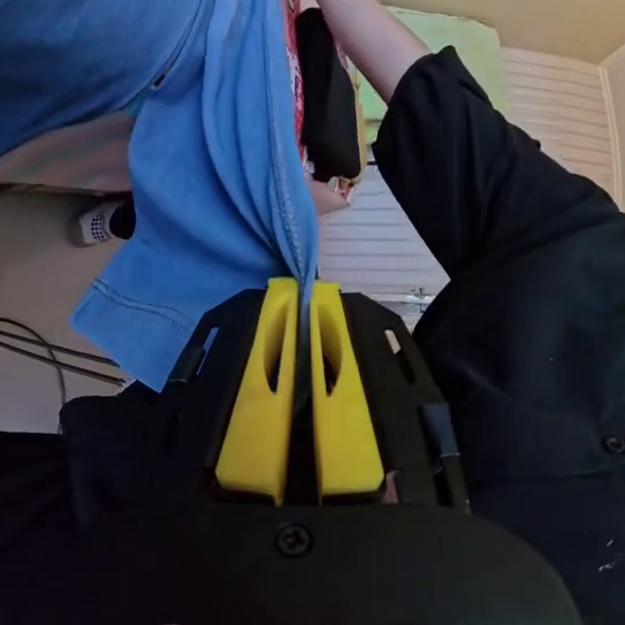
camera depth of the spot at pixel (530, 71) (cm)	209.0
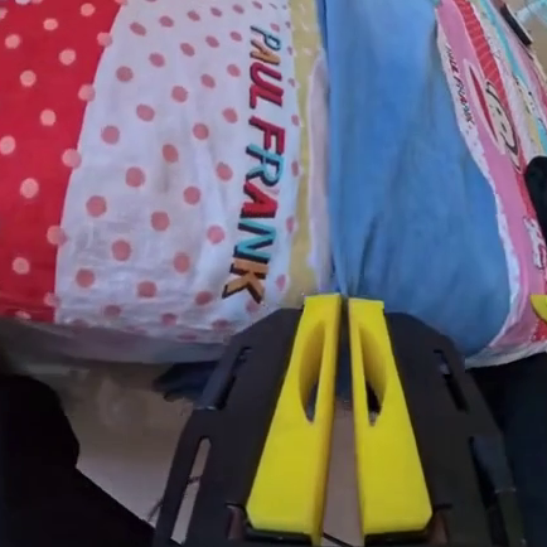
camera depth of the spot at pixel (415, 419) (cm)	7.3
